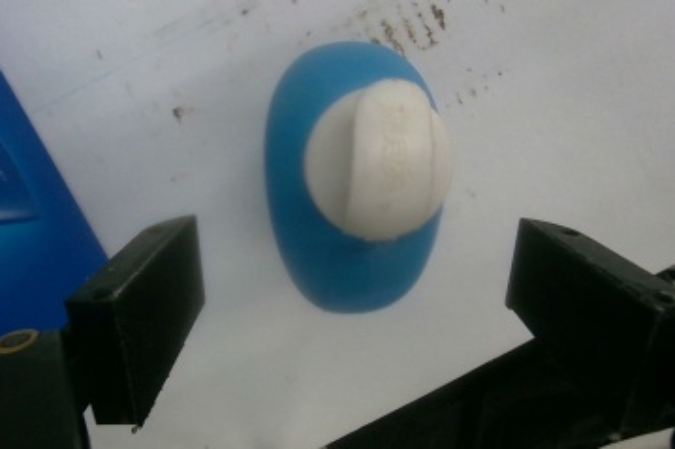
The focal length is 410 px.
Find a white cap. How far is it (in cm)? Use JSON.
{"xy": [378, 153], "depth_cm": 7.8}
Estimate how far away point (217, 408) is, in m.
0.291
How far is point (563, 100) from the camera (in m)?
0.279
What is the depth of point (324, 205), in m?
0.088
